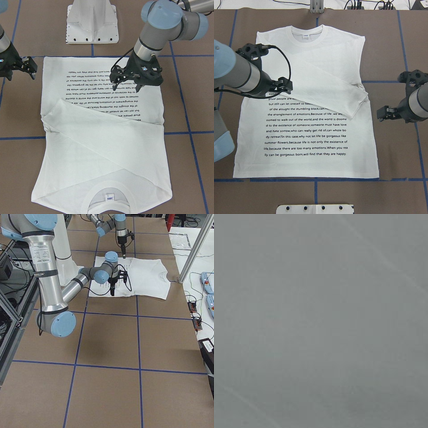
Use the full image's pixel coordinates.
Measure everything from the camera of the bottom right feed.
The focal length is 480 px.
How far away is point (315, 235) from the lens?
0.303 meters

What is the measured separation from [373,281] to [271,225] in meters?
0.076

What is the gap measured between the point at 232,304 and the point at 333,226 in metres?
0.084

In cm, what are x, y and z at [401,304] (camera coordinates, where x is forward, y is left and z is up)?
(32.4, -5.2, 1.1)

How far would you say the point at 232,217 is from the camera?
0.282m

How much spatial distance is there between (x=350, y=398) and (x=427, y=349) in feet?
0.212

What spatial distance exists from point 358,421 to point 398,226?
5.16 inches

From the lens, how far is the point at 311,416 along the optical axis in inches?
11.41

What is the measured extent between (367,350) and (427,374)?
46 millimetres

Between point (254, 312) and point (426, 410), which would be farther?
point (426, 410)

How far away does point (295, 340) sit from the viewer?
0.952 ft

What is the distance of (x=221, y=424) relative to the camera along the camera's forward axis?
26.7 cm

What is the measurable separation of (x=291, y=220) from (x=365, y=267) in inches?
2.24

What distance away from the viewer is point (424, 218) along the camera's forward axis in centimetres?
33.9

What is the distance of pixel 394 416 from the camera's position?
313mm

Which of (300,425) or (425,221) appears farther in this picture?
(425,221)

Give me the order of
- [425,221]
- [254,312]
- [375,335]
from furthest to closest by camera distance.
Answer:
[425,221] > [375,335] > [254,312]

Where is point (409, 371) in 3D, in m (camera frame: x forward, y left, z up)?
(0.321, -0.056, -0.033)

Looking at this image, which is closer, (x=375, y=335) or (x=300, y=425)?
(x=300, y=425)

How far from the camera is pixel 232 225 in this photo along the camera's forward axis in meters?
0.282

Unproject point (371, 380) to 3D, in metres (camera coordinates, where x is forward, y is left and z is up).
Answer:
(0.309, -0.031, -0.038)

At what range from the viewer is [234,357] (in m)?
0.274

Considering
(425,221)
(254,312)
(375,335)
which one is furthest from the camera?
(425,221)
